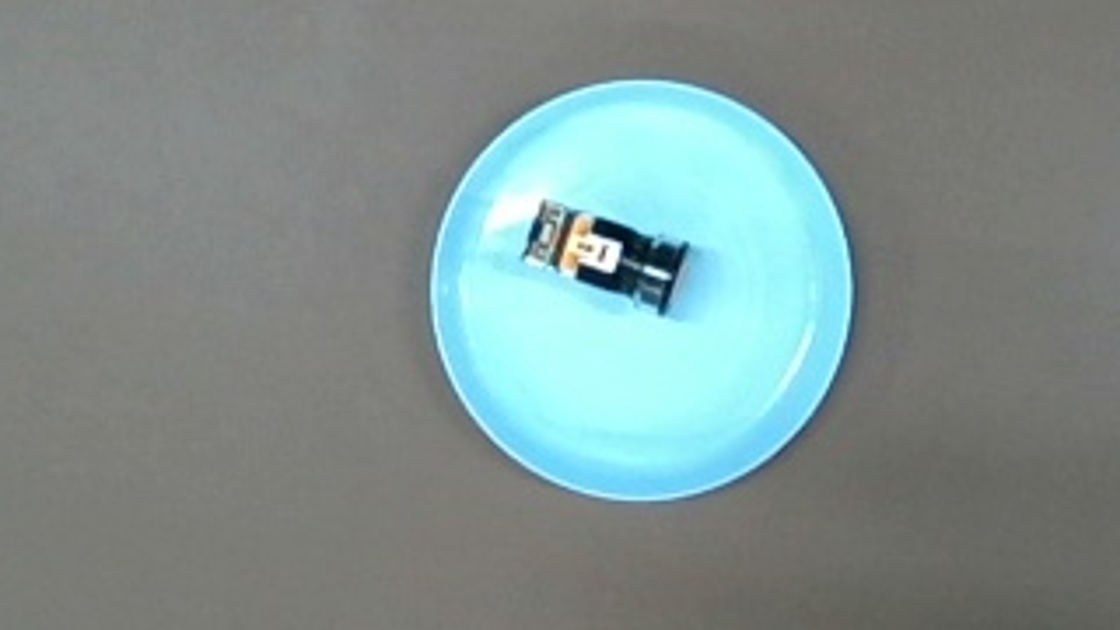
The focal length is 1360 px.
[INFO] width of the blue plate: 7.4 in
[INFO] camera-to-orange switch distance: 22.9 in
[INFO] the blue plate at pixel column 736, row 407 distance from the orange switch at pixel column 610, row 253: 3.7 in
